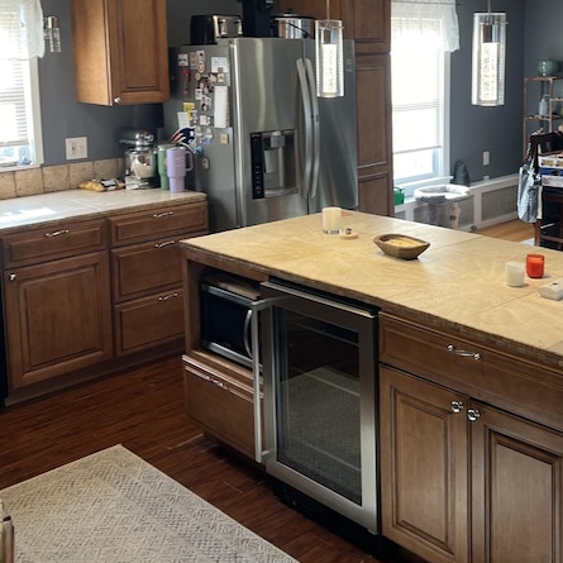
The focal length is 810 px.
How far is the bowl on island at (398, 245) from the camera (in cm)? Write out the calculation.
Edge pixels: (373, 240), (428, 248)
Actual span ≈ 20.5 cm
Apparent span = √((428 − 373)² + (248 − 240)²) = 56 px
Distance from the camera = focal length × actual span ÷ apparent span = 810 × 20.5 ÷ 56 = 296.5 cm
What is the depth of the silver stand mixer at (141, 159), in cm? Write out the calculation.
Edge pixels: (137, 130), (143, 188)
Actual span ≈ 34.2 cm
Apparent span = √((143 − 137)² + (188 − 130)²) = 58 px
Distance from the camera = focal length × actual span ÷ apparent span = 810 × 34.2 ÷ 58 = 477.6 cm
